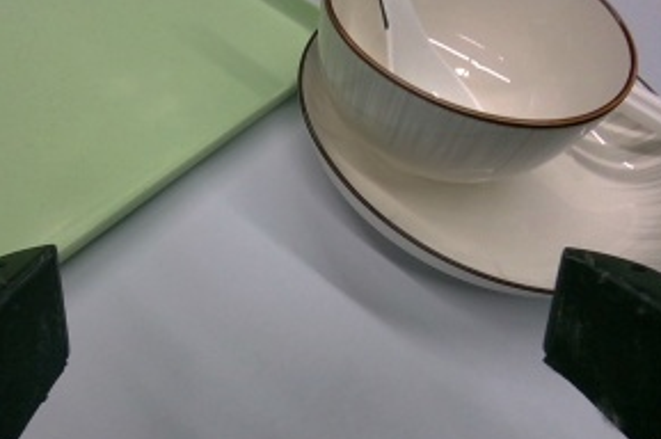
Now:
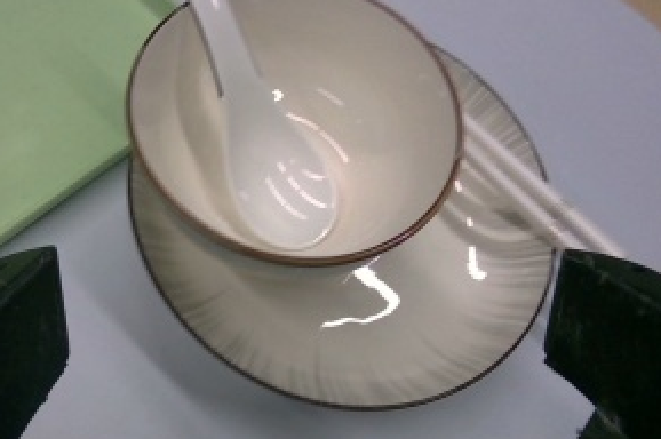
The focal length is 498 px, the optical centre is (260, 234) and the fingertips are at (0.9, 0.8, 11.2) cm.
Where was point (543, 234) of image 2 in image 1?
out of view
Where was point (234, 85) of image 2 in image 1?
[397, 18]
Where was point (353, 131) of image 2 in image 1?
[498, 67]
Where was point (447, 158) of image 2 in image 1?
[621, 72]
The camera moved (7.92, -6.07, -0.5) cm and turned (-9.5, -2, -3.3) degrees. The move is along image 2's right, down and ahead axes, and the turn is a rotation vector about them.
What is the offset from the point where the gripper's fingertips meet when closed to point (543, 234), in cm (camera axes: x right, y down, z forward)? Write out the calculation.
In image 1: out of view, so can't triangulate
Depth by eye ≈ 21.3 cm
Right of the camera = (x − centre x) × depth / focal length = (543 − 260) × 21.3 / 498 = 12.1 cm
Down from the camera = (y − centre y) × depth / focal length = (234 − 234) × 21.3 / 498 = 0.0 cm
Offset = (right, down, depth) − fingertips = (12.1, 0.0, 21.3) − (0.9, 0.8, 11.2) = (11.2, -0.8, 10.1) cm
Between the fingers? no
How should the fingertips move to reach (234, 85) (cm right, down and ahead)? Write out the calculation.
In image 1: (397, 18)
Lens distortion: small
Corrected for the turn = (397, 18) rotated by (9.5, 2, 3.3) degrees = (446, -82)
Parallax in x = 446 − 234 = 212 px
Pixels from centre = 446 − 260 = 186 px
Depth = (focal length × move right − pixels from centre × move ahead) / parallax = (498 × 7.92 − 186 × (-0.5)) / 212 = (3944.16 − (-93)) / 212 = 4037.16 / 212 = 19.0 cm
Right of the camera = (x − centre x) × depth / focal length = (234 − 260) × 19.0 / 498 = -1.0 cm
Down from the camera = (y − centre y) × depth / focal length = (85 − 234) × 19.0 / 498 = -5.7 cm
Offset = (right, down, depth) − fingertips = (-1.0, -5.7, 19.0) − (0.9, 0.8, 11.2) = (-1.9, -6.5, 7.8) cm
Between the fingers? no
